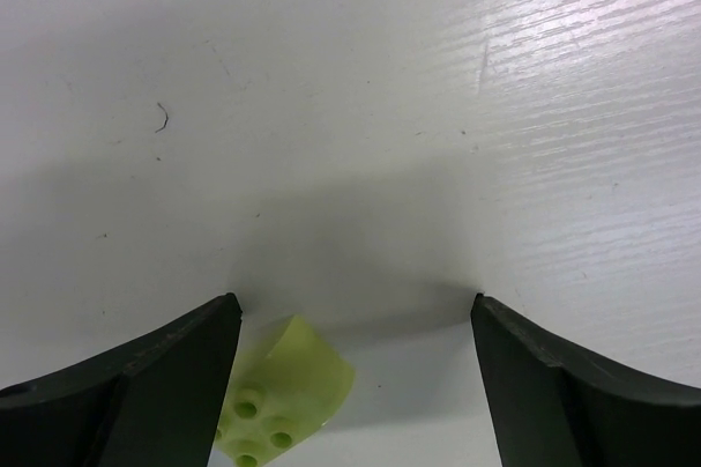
(1) Depth reading at the lime-green lego brick? In centimeters, please. Tell me briefly.
Solution: Roughly 13.8 centimeters.
(2) What side-to-side motion aligns the claw with the lime-green lego brick? In centimeters, please. Tell me briefly.
Solution: 1.9 centimeters to the left to line up with the lime-green lego brick.
